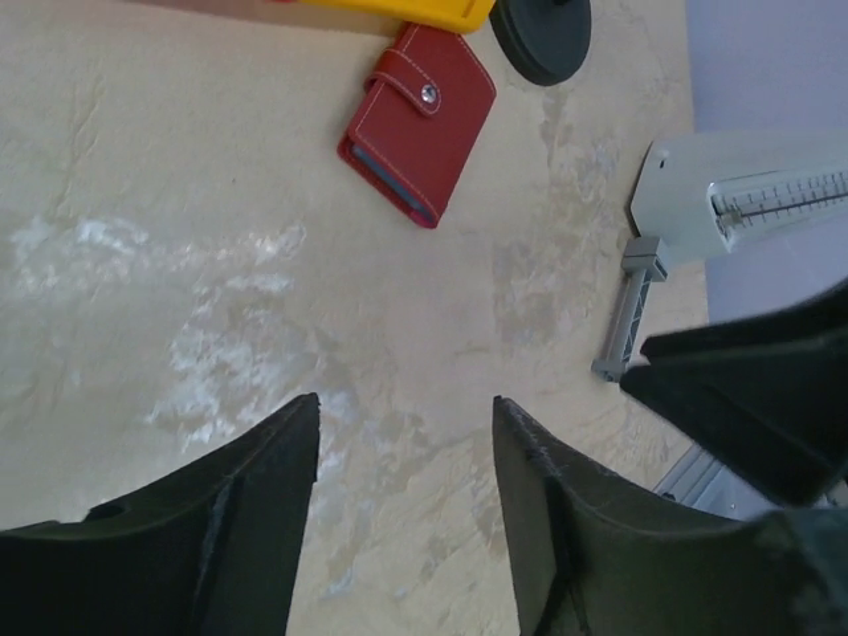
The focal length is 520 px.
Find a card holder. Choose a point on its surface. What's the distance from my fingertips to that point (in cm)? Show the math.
Where the fingertips would meet: at (403, 407), depth ~ 14.8 cm
Card holder: at (414, 131), depth ~ 28.3 cm
Ahead = object depth - fingertip depth = 28.3 - 14.8 = 13.5 cm
Right of the fingertips ~ -0.2 cm
Down from the fingertips ~ -12.9 cm
Distance = sqrt(ahead**2 + right**2 + down**2) = sqrt(13.5**2 + (-0.2)**2 + (-12.9)**2) = 18.7 cm
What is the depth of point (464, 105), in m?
0.309
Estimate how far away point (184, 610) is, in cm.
6.4
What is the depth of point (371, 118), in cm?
26.4
